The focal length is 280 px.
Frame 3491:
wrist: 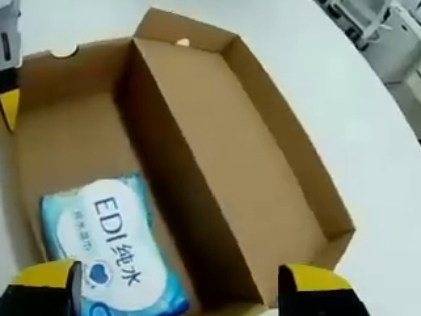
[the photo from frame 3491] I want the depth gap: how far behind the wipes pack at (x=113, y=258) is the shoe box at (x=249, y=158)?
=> 9.1 cm.
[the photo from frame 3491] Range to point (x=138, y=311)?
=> 18.7 cm.
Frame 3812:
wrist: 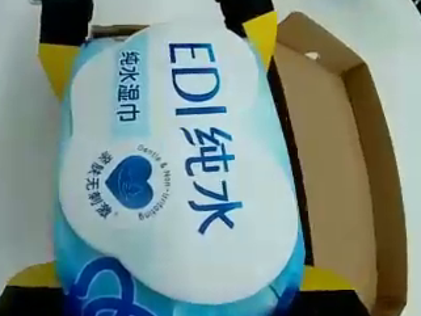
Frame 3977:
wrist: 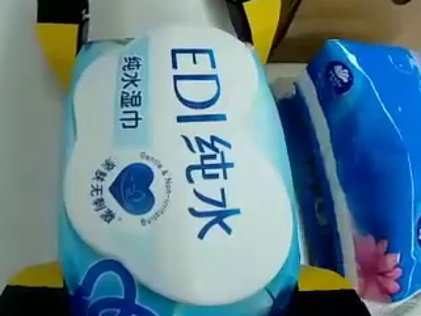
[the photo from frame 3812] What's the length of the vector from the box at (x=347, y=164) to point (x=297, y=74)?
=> 10.4 cm.
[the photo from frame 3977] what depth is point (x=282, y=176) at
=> 9.5 cm.
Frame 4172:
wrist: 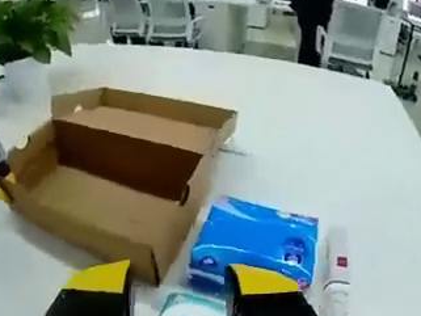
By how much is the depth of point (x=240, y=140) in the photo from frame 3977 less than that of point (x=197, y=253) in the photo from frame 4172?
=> 18.1 cm.
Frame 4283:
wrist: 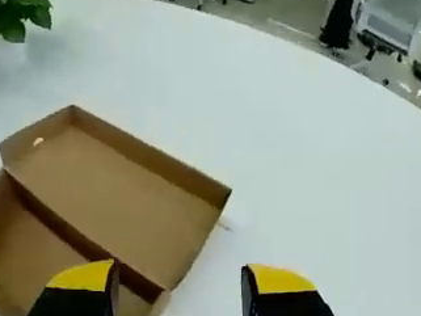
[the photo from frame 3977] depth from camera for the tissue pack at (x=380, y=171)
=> 11.1 cm.
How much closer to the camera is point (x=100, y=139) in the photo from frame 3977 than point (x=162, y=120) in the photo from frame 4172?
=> 42.1 cm.
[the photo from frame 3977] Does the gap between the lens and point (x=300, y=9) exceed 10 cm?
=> Yes.
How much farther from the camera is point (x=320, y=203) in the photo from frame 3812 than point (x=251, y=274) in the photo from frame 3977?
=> 13.1 cm.
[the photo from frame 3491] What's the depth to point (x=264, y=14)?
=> 61.4 cm.
